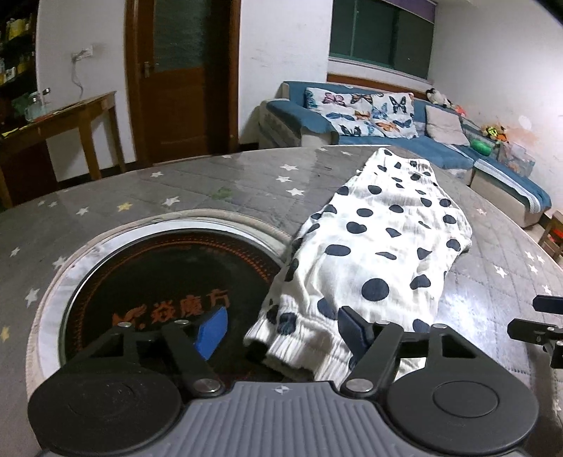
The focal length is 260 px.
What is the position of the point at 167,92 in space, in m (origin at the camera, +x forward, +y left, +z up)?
(1.716, 0.959, 1.278)

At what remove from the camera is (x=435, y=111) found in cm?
219.9

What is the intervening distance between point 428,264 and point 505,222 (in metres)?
0.32

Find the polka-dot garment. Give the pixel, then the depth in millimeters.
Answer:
[372,253], 232 millimeters

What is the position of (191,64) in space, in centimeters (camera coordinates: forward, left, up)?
(165.1, 75.5, 149.5)

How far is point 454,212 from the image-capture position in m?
0.33

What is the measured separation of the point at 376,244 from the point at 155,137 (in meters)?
2.24

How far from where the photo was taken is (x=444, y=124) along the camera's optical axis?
2.25 meters

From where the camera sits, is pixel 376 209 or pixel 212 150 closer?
pixel 376 209

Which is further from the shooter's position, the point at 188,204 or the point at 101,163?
the point at 101,163

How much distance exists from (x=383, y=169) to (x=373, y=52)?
313.4cm

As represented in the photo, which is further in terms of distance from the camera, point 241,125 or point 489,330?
point 241,125

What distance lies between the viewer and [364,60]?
8.035 feet

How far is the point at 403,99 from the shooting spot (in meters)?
2.01

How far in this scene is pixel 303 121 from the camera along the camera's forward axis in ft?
4.26

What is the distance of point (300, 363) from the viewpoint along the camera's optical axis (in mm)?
163

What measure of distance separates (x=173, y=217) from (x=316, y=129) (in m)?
1.20

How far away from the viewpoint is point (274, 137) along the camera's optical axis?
1665 millimetres
